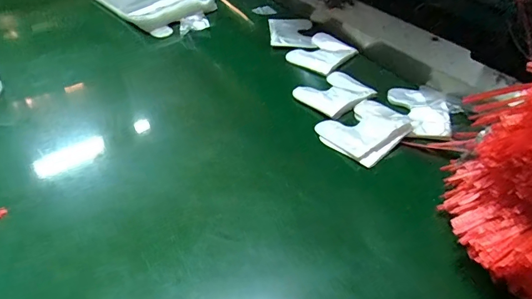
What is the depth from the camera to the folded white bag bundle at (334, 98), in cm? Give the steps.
Edges: (292, 94), (376, 92)
Physical size across the line of sight ≈ 15.0 cm
Size in pixels = √((376 - 292)² + (94 - 92)²) = 84 px
Focal length ≈ 420 px
Distance = focal length × physical size / size in pixels = 420 × 15.0 / 84 = 75.0 cm
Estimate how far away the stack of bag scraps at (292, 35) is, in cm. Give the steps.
Edges: (268, 26), (312, 26)
Physical size across the line of sight ≈ 9.1 cm
Size in pixels = 312 - 268 = 44 px
Distance = focal length × physical size / size in pixels = 420 × 9.1 / 44 = 86.9 cm
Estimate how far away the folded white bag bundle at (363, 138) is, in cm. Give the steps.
Edges: (314, 130), (412, 126)
Physical size across the line of sight ≈ 15.4 cm
Size in pixels = √((412 - 314)² + (130 - 126)²) = 98 px
Distance = focal length × physical size / size in pixels = 420 × 15.4 / 98 = 66.0 cm
